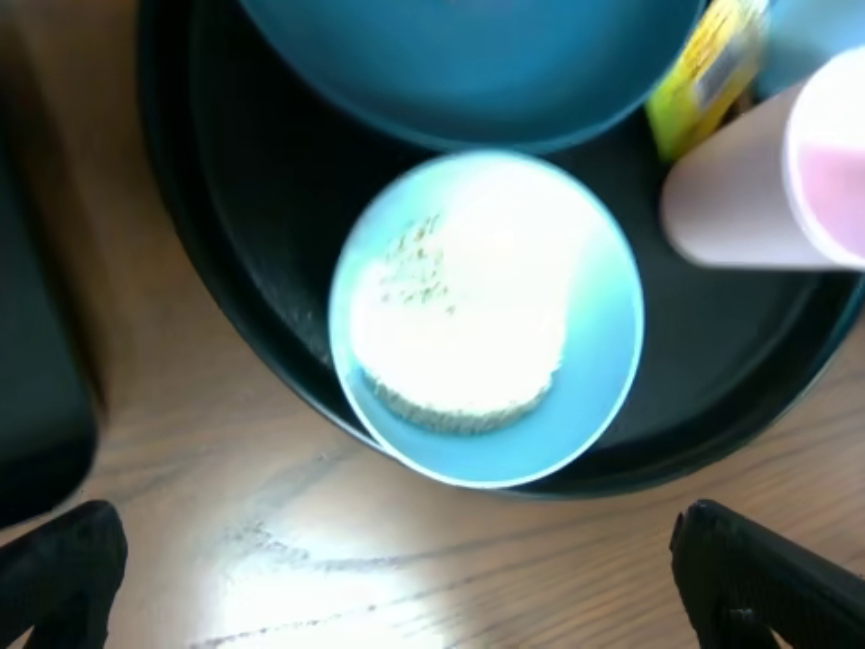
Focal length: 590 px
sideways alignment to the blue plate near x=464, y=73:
Right 3 cm
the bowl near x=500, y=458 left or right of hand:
Right
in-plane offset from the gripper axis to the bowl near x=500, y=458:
Right 4 cm and down 7 cm
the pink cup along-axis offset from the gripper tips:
14 cm
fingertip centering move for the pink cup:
Right 15 cm and up 3 cm
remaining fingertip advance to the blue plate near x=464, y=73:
20 cm
